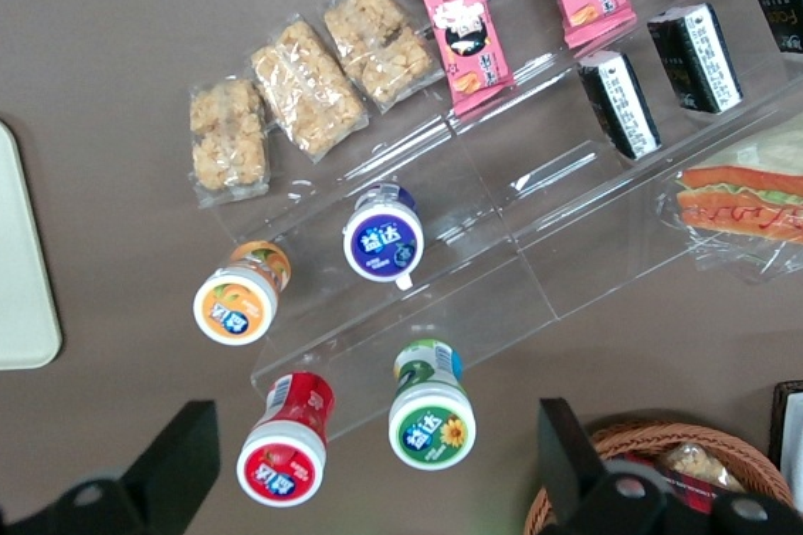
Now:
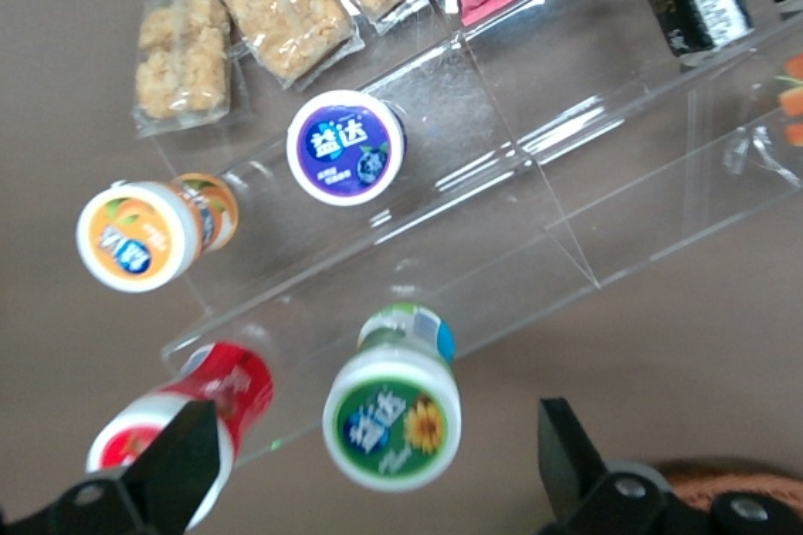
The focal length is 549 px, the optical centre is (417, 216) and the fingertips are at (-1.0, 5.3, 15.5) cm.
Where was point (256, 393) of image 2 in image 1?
[327, 407]
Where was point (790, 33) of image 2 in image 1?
[684, 148]
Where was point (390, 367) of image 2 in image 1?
[430, 399]
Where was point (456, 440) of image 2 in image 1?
[472, 437]
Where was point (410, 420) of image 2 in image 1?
[444, 429]
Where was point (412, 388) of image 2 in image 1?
[445, 410]
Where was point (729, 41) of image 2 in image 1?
[645, 154]
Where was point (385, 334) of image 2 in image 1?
[417, 365]
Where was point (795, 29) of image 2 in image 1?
[687, 147]
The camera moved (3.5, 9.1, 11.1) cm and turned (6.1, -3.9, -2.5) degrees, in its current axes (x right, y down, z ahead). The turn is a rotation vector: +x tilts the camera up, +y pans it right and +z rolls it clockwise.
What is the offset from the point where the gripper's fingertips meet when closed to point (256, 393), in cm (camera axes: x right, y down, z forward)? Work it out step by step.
Match in image 1: (327, 407)
Lens distortion: small
Corrected for the turn = (327, 407) rotated by (-6.1, 3.9, 2.5) degrees = (352, 470)
Shift in x = 352 − 256 = 96 px
Pixels from centre = 352 − 417 = -65 px
Depth = (focal length × move right − pixels from centre × move ahead) / shift = (549 × 3.5 − (-65) × 11.1) / 96 = (1921.5 − (-721.5)) / 96 = 2643 / 96 = 27.5 cm
Right of the camera ≈ -8.2 cm
Down from the camera ≈ 9.0 cm
Offset = (right, down, depth) − fingertips = (-8.2, 9.0, 27.5) − (-1.0, 5.3, 15.5) = (-7.2, 3.7, 12.0) cm
Is that point where the fingertips would close? no
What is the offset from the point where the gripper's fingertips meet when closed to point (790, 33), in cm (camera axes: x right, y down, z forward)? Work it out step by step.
Match in image 1: (684, 148)
Lens distortion: small
Corrected for the turn = (684, 148) rotated by (-6.1, 3.9, 2.5) degrees = (731, 218)
Shift in y = 218 − 33 = 185 px
Pixels from centre = 218 − 216 = 2 px
Depth = (focal length × move down − pixels from centre × move ahead) / shift = (549 × 9.1 − 2 × 11.1) / 185 = (4995.9 − 22.2) / 185 = 4973.7 / 185 = 26.9 cm
Right of the camera ≈ 18.6 cm
Down from the camera ≈ -9.1 cm
Offset = (right, down, depth) − fingertips = (18.6, -9.1, 26.9) − (-1.0, 5.3, 15.5) = (19.6, -14.4, 11.4) cm
Is that point where the fingertips would close? no
